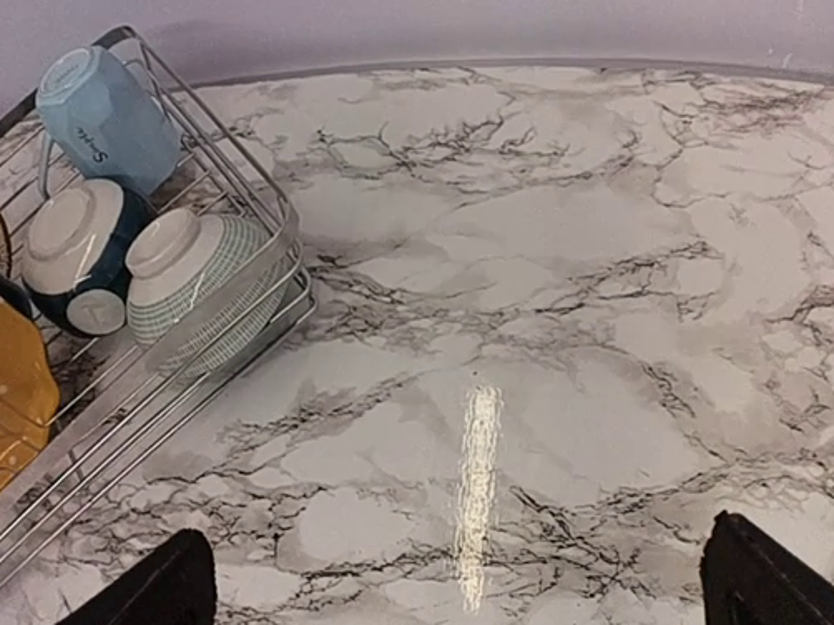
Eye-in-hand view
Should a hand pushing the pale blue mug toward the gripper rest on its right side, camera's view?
no
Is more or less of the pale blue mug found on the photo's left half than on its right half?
more
